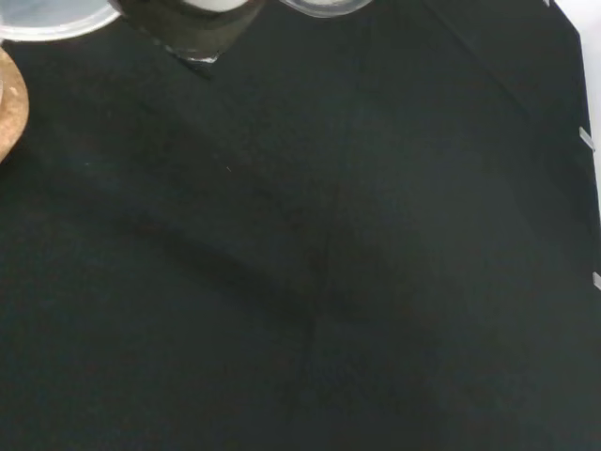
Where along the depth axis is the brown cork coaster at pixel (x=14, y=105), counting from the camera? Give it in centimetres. Looks like 28.2 cm.
